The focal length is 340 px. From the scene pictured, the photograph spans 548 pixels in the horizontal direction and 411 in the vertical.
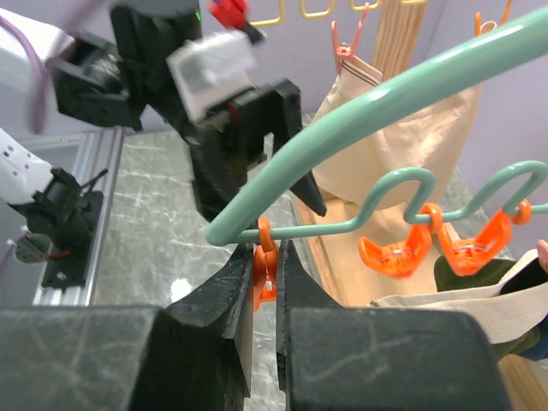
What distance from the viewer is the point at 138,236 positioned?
612 mm

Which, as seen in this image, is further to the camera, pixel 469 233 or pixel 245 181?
pixel 469 233

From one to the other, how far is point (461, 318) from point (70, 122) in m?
0.905

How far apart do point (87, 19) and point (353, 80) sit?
0.519 metres

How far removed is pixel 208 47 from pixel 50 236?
501 mm

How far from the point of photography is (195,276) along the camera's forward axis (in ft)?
1.842

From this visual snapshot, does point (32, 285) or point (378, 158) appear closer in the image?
point (378, 158)

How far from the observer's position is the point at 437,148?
420 millimetres

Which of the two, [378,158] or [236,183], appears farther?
[378,158]

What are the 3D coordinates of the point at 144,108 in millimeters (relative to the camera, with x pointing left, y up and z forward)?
(136, 95, 333)

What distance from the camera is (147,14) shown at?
0.820ft

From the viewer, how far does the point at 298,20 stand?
660mm

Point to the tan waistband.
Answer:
(458, 295)

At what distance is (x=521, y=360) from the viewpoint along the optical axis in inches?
17.31

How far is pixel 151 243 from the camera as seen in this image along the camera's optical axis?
1.977ft

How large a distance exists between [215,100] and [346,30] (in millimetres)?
558

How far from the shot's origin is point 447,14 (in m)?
0.681

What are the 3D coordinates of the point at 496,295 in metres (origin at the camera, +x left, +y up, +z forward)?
(-0.151, -0.064, 0.233)

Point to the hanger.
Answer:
(368, 112)
